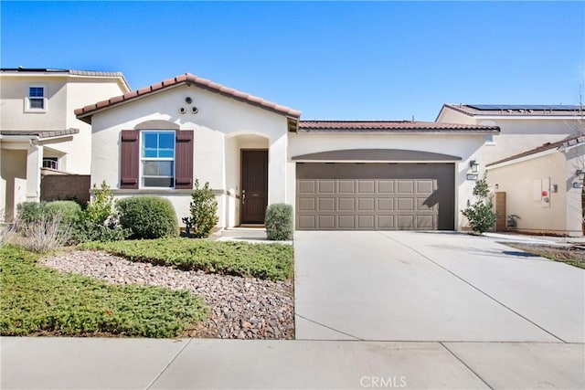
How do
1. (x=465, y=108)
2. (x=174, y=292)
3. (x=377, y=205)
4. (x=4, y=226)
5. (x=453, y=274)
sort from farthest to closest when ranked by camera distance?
1. (x=465, y=108)
2. (x=377, y=205)
3. (x=4, y=226)
4. (x=453, y=274)
5. (x=174, y=292)

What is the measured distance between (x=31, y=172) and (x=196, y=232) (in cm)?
697

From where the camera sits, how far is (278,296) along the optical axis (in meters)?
5.24

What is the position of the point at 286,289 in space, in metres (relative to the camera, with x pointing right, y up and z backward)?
(-0.09, -1.47, -5.59)

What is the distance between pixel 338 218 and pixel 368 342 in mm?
8579

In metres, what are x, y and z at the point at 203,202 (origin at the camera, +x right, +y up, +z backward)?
(-2.40, -0.20, -9.62)

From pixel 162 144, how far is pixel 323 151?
17.3 ft

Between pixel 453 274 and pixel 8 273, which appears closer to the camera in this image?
pixel 8 273

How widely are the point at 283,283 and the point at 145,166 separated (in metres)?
6.82

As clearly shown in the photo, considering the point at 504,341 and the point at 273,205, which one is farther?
the point at 273,205

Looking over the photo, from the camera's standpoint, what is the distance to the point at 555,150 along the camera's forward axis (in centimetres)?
1222

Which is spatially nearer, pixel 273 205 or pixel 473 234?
pixel 273 205

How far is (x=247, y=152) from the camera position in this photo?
503 inches

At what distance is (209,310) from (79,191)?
9469 mm

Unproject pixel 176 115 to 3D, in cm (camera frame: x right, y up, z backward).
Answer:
(-342, 235, -1058)

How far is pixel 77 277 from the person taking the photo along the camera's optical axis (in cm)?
552

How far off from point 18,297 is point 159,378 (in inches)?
112

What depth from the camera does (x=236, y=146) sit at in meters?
12.1

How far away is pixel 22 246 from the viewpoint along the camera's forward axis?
7238 millimetres

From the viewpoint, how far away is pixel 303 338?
4043mm

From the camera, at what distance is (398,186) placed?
12.6 m

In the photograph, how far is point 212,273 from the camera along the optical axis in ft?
20.1

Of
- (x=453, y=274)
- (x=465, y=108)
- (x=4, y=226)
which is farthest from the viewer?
(x=465, y=108)
